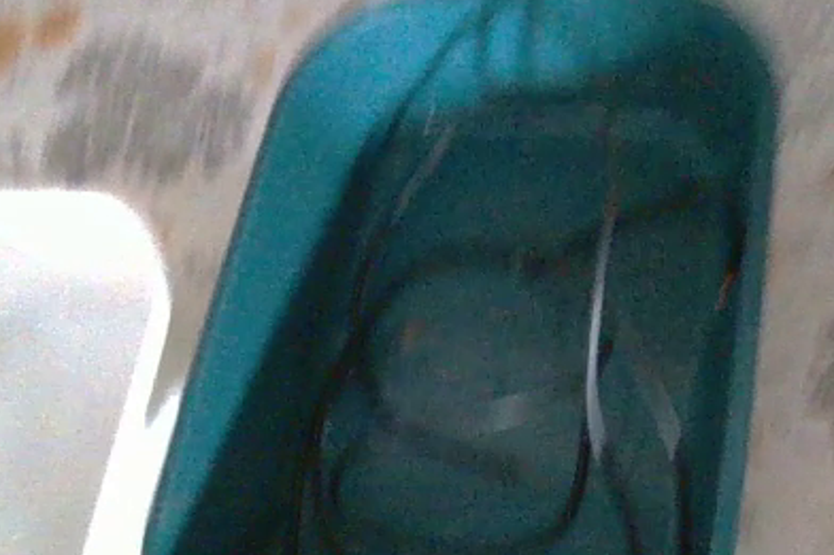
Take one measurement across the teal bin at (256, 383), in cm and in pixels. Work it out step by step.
Real size ≈ 16.2 cm
Edge pixels: (208, 320), (747, 425)
Apparent size = √((747 - 208)² + (425 - 320)²) = 549 px
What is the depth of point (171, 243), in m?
0.369
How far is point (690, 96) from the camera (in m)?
0.286
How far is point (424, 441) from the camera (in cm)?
29.7
